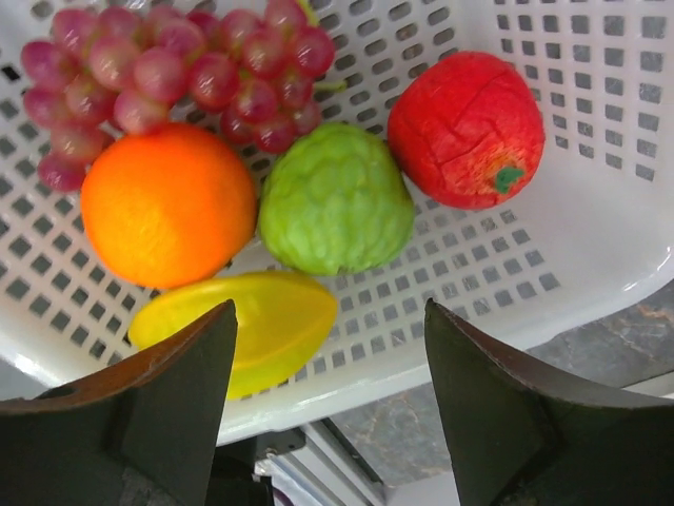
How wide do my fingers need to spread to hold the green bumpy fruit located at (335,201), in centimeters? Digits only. 6.8
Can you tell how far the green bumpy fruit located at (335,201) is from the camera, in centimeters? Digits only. 16.3
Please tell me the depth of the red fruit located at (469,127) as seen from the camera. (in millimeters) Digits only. 157
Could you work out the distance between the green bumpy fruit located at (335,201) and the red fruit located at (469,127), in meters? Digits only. 0.059
